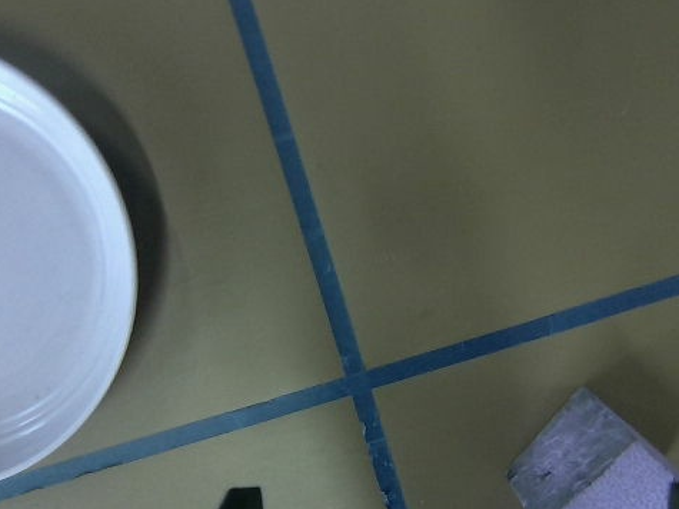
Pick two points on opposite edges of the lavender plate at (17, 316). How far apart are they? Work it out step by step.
Actual size ≈ 16.0 cm
Edge pixels: (42, 89), (42, 458)
Size in pixels = 458 - 89 = 369 px
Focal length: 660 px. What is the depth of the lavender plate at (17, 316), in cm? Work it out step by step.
Depth = focal length * actual size / size in pixels = 660 * 16.0 / 369 = 28.6 cm
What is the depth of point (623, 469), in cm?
26.8
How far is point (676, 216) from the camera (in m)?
0.319
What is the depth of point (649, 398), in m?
0.329
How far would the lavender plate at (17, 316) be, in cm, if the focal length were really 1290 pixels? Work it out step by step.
Depth = focal length * actual size / size in pixels = 1290 * 16.0 / 369 = 55.9 cm
